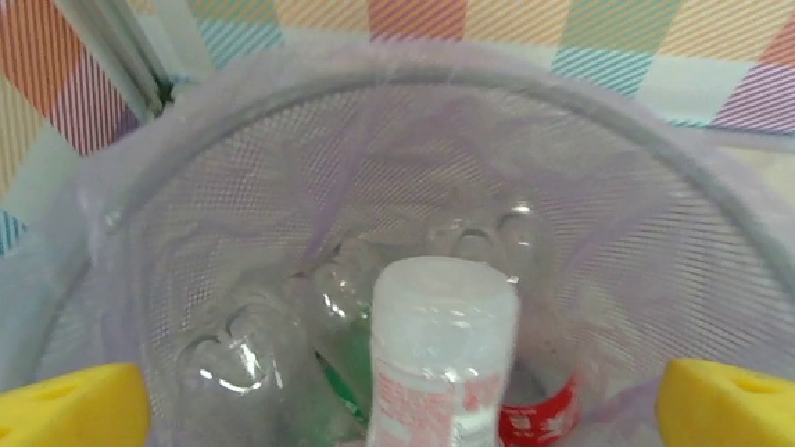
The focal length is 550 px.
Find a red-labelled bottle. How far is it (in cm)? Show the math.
Pixel: (439, 364)
Edges: (371, 384), (503, 392)
Apparent span = √((503 - 371)² + (392 - 384)²) = 132 px
True span ≈ 5.0 cm
Depth = focal length · true span / apparent span = 550 · 5.0 / 132 = 20.8 cm
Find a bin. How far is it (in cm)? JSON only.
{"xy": [418, 88], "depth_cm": 22.5}
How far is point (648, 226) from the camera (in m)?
0.216
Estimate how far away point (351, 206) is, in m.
0.268
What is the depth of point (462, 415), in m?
0.198
